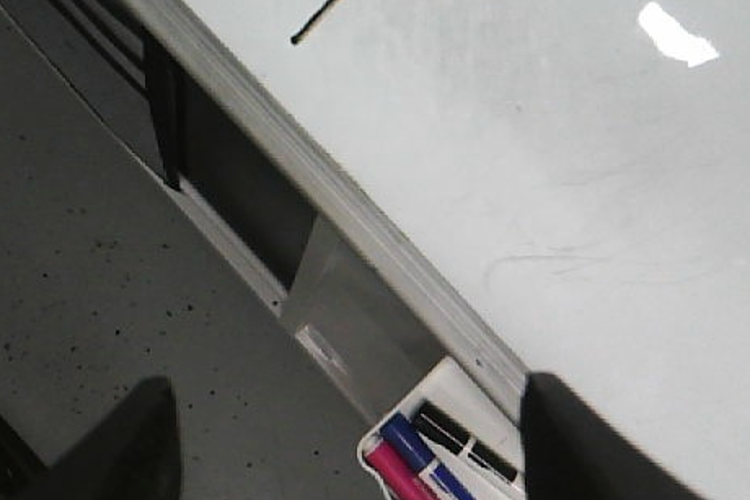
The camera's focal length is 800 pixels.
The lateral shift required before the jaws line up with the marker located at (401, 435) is 0.029 metres right.
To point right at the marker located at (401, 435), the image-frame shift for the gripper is down.
